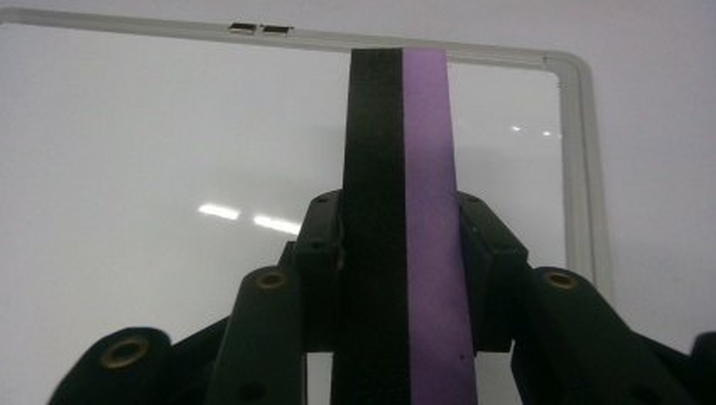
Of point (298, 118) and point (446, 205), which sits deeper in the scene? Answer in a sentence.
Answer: Of the pair point (298, 118) and point (446, 205), the one farther out is point (298, 118).
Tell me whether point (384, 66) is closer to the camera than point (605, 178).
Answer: Yes.
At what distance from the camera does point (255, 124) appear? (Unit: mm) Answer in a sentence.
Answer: From the viewpoint of this photo, point (255, 124) is 217 mm away.
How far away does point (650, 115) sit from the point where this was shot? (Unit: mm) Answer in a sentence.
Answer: Point (650, 115) lies at roughly 205 mm from the camera.
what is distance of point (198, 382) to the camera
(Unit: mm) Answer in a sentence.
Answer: The depth at point (198, 382) is 63 mm.
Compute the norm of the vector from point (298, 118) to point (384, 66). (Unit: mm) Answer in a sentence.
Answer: A string stretched from point (298, 118) to point (384, 66) would measure 100 mm.
